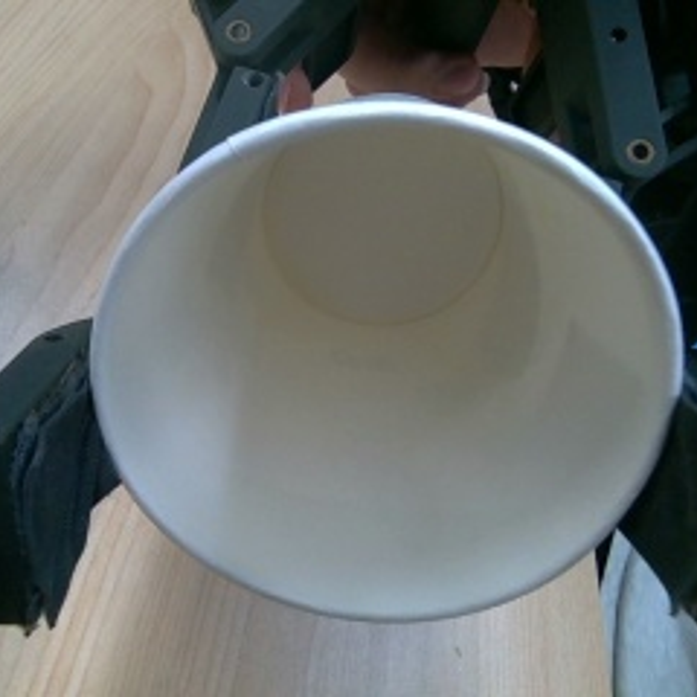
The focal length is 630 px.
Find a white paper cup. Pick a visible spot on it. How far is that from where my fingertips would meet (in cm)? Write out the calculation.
Where the fingertips would meet: at (332, 360), depth ≈ 11.2 cm
White paper cup: at (390, 347), depth ≈ 14.3 cm
Forward = object depth − fingertip depth = 14.3 − 11.2 = 3.1 cm
Right of the fingertips ≈ 1.6 cm
Down from the fingertips ≈ -0.2 cm
Straight-line distance = √(forward² + right² + down²) = √(3.1² + 1.6² + (-0.2)²) = 3.5 cm
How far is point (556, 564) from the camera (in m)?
0.082
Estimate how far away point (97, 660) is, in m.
0.171
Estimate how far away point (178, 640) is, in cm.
18.1
